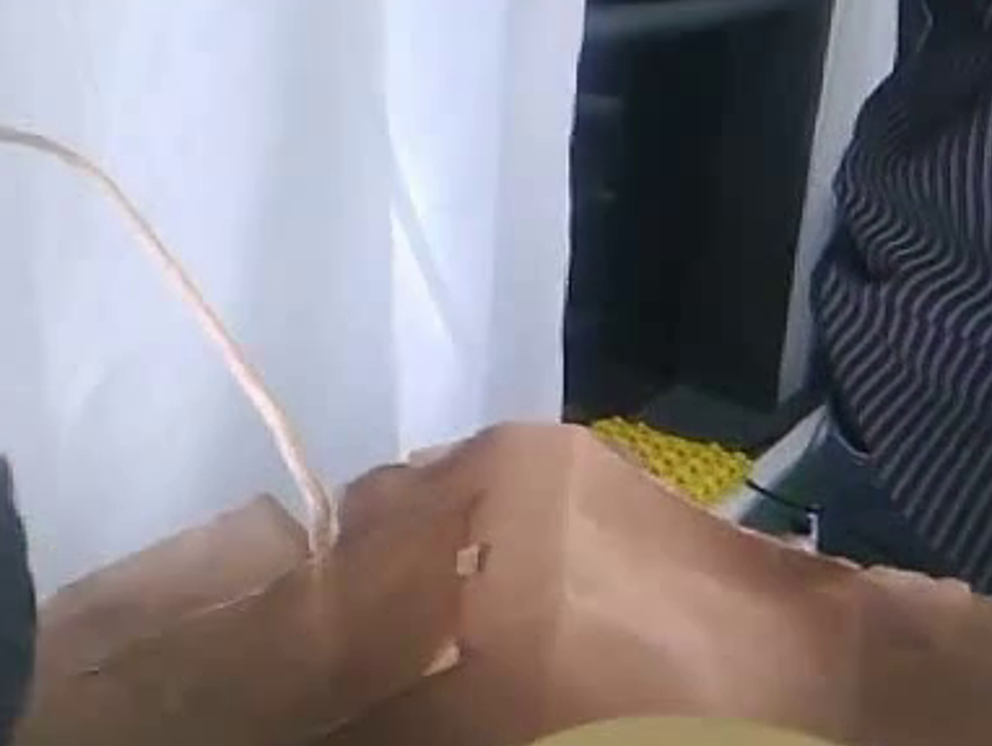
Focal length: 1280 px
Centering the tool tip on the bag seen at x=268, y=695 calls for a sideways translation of 47 mm left.
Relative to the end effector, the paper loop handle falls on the left.
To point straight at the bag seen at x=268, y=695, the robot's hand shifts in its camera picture down.
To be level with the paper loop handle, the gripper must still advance 104 mm.
